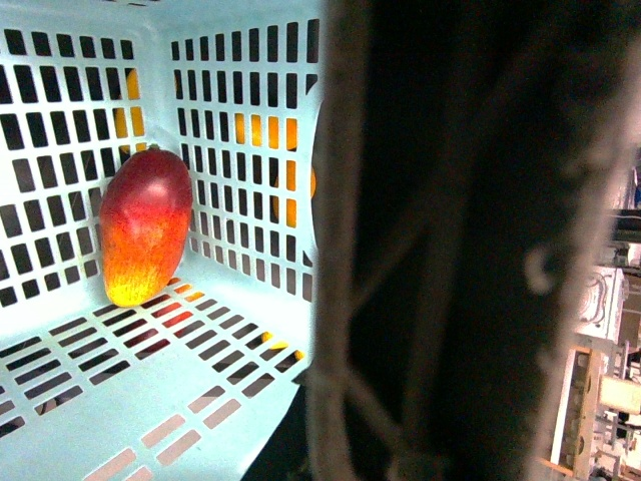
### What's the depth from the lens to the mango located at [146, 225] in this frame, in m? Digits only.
0.274

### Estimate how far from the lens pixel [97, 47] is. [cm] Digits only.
26.7

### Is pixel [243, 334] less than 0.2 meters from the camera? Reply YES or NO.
NO

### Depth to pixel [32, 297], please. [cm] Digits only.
28.4

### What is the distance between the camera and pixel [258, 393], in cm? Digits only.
26.0

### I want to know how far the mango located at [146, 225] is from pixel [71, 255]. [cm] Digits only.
7.3

